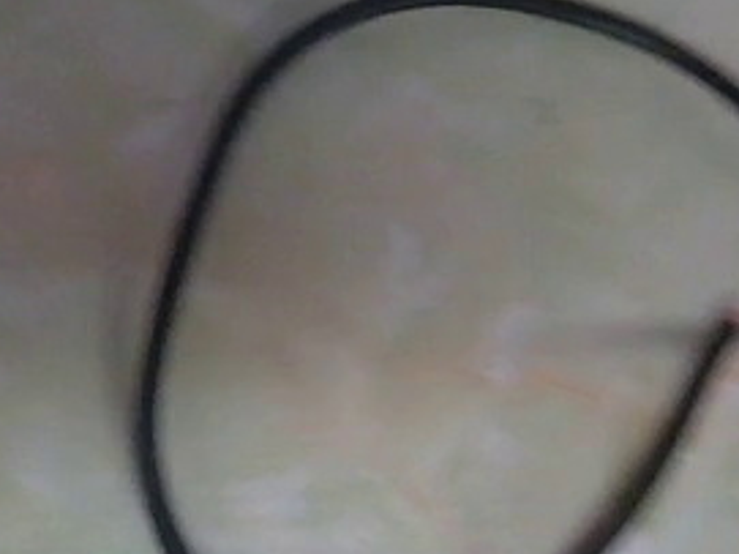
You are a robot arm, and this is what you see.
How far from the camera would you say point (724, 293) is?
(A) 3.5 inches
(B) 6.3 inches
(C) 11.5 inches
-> B
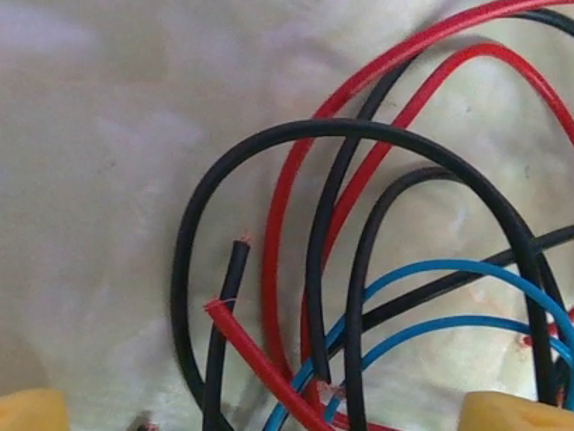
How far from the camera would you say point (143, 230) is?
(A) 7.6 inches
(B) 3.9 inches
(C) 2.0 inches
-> B
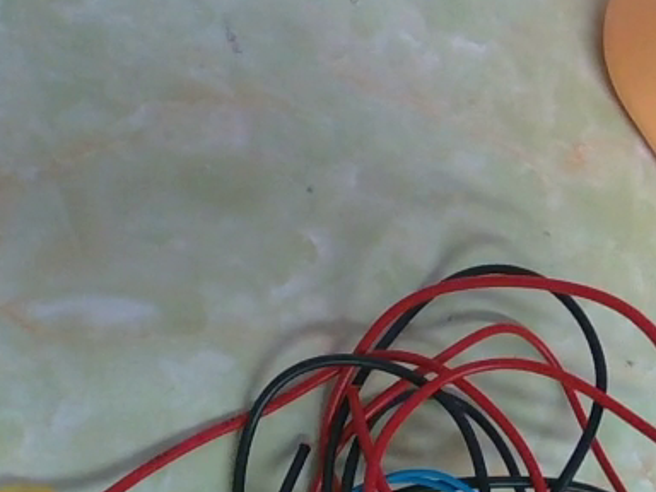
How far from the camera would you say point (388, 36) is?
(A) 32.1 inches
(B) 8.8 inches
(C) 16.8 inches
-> B
